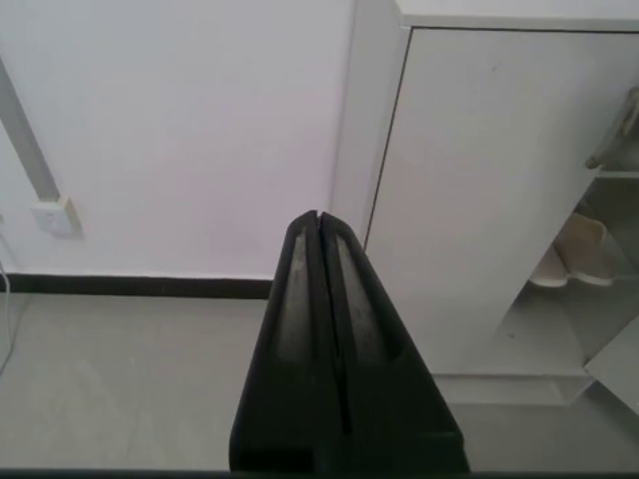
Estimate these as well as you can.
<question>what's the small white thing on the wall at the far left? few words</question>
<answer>a wall socket box</answer>
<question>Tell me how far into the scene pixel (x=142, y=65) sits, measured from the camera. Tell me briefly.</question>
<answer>The distance between the lens and pixel (x=142, y=65) is 27.1 inches.</answer>
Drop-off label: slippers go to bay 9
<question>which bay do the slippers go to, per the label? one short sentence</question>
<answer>The slippers go to bay 9.</answer>
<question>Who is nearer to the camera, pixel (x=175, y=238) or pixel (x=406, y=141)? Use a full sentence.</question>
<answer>Of pixel (x=175, y=238) and pixel (x=406, y=141), nearest the camera position is pixel (x=406, y=141).</answer>
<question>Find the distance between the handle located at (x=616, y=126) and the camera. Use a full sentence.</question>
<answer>Measured from the camera, the handle located at (x=616, y=126) is 18.7 inches away.</answer>
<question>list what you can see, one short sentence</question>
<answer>There's a white cabinet with an open section holding pale slippers, a white wall with a socket and dark skirting, a grey floor, and the black gripper.</answer>
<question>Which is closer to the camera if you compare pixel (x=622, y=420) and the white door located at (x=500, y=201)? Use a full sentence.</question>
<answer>In the comparison between pixel (x=622, y=420) and the white door located at (x=500, y=201), the closer to the camera is the white door located at (x=500, y=201).</answer>
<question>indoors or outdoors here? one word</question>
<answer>Indoors</answer>
